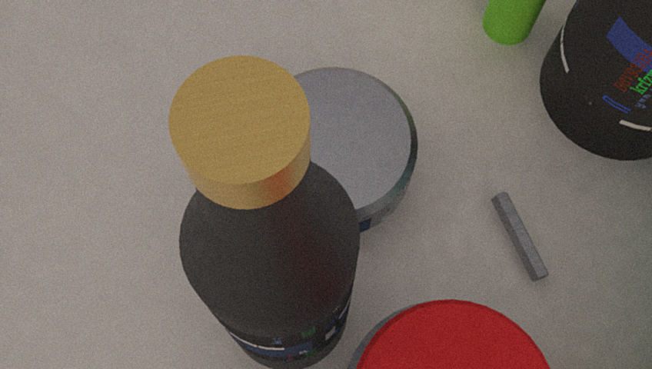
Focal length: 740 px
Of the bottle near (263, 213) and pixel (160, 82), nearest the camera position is the bottle near (263, 213).
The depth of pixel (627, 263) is 15 in.
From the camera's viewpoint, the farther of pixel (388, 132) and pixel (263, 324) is pixel (388, 132).
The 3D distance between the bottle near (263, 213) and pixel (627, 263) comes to 11 in.
